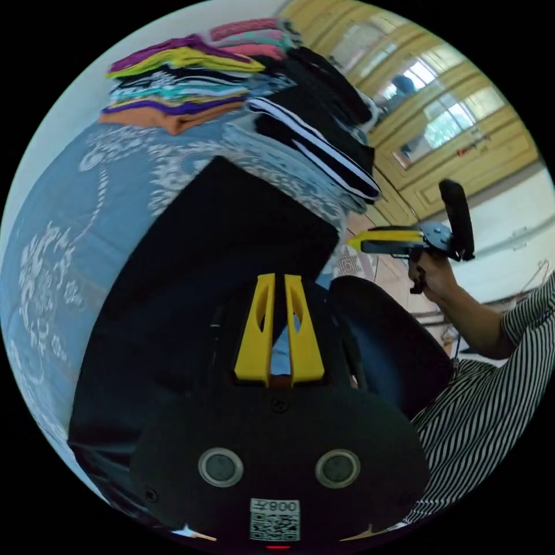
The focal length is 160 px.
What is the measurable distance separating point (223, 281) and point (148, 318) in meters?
0.14

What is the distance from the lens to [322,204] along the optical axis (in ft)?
1.23

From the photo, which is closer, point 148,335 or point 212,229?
point 148,335

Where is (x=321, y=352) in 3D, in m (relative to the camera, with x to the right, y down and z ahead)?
(0.020, 0.032, 0.071)

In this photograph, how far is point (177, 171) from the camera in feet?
0.84

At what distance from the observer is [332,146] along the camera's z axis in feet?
0.90

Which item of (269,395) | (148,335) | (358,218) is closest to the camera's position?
(269,395)

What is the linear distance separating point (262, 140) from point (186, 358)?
0.47 meters

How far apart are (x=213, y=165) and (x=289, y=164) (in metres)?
0.18

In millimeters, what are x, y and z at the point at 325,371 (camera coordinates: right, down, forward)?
(20, 38, 64)

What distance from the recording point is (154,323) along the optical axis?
0.20 meters

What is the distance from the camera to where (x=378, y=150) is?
33.38 inches

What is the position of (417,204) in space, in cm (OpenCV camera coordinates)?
(127.2, -72.2, 106.8)

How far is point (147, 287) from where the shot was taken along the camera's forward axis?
8.20 inches

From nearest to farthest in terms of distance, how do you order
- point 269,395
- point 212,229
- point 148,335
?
point 269,395 → point 148,335 → point 212,229

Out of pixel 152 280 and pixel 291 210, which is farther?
pixel 291 210

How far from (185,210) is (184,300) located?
0.16 m

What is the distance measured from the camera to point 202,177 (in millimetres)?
274

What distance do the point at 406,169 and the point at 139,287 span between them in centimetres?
167.0

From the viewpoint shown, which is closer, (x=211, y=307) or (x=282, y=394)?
(x=282, y=394)

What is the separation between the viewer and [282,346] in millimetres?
265

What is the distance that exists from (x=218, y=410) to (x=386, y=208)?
5.878ft

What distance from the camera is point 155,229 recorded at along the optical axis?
0.743 feet
